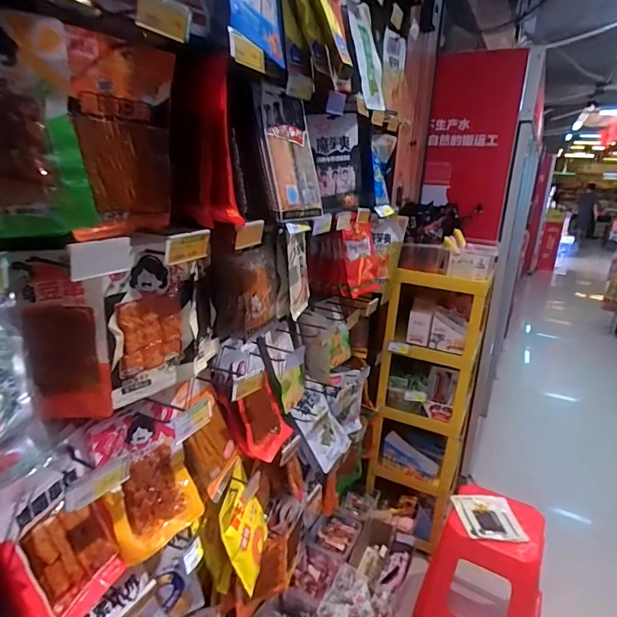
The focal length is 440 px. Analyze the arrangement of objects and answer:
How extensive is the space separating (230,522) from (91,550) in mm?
304

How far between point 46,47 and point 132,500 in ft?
2.283

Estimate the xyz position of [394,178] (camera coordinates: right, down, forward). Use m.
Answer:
(0.328, -0.495, 1.658)

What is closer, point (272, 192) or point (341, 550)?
point (272, 192)

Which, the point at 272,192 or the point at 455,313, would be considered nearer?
the point at 272,192

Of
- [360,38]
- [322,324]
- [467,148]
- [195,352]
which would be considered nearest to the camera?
[195,352]

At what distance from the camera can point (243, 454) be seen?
42.17 inches

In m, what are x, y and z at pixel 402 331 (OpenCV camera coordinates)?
(0.412, 0.101, 1.902)

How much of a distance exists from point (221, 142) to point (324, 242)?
2.515 feet

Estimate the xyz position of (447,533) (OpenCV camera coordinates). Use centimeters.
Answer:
(46.6, 75.4, 146.2)

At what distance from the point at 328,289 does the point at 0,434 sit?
112.9cm

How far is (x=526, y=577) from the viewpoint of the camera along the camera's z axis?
140.0 centimetres

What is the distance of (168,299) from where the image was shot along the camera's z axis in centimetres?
75.1

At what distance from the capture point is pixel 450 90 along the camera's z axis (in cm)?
197.3

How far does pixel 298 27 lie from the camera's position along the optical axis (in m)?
0.840

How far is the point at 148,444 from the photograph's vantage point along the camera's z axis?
0.813 m

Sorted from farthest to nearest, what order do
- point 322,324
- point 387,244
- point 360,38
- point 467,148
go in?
point 467,148, point 387,244, point 322,324, point 360,38

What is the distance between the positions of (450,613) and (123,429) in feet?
4.519

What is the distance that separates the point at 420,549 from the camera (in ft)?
6.179

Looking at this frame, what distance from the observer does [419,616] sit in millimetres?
1588

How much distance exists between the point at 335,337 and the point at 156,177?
1002mm

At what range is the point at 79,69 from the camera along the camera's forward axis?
55.2cm
